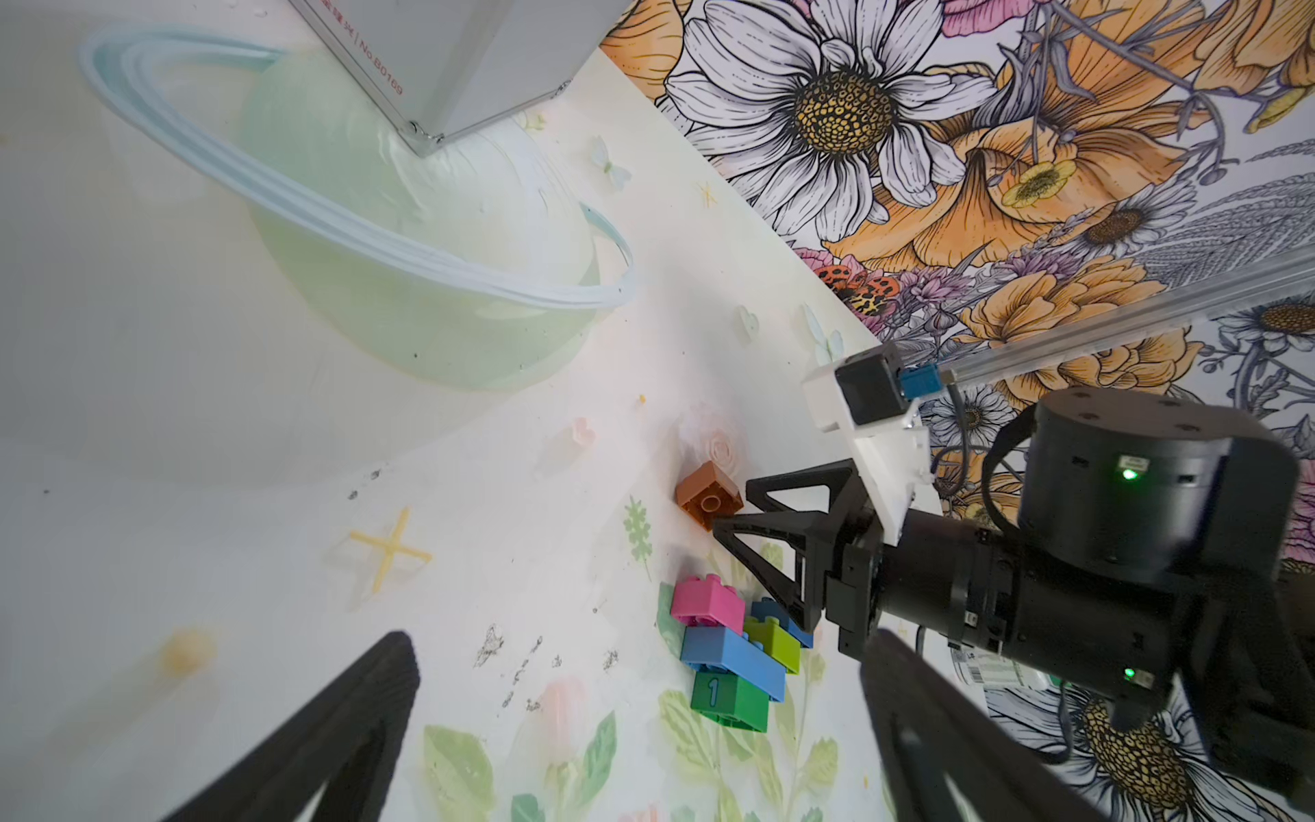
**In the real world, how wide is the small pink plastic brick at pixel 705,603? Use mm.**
29 mm

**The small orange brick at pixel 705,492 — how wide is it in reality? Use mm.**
37 mm

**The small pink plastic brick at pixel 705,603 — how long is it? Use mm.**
43 mm

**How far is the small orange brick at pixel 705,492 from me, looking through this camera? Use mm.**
314 mm

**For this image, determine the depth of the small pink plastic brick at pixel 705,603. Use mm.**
270 mm

